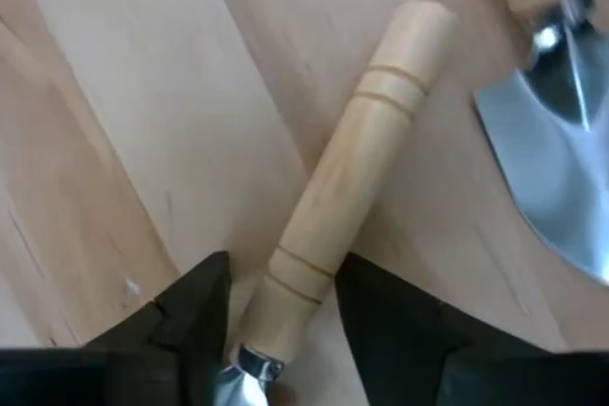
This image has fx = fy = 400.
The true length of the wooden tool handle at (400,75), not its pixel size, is 8.9 cm.
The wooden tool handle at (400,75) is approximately 1.5 cm in width.
